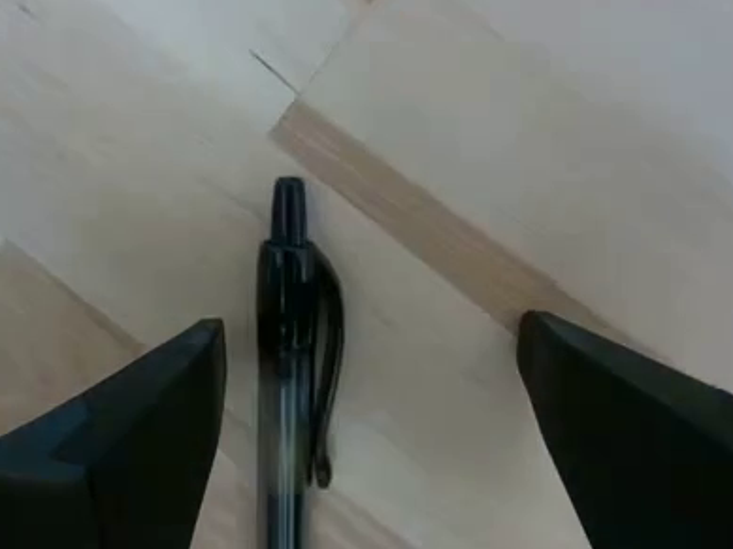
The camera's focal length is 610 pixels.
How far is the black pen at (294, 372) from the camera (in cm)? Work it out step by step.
True span ≈ 1.4 cm
Edges: (259, 372), (340, 372)
Apparent span = 340 - 259 = 81 px
Depth = focal length · true span / apparent span = 610 · 1.4 / 81 = 10.5 cm
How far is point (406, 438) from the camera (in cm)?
11.0
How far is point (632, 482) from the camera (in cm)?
7.5
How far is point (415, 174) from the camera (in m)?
0.103
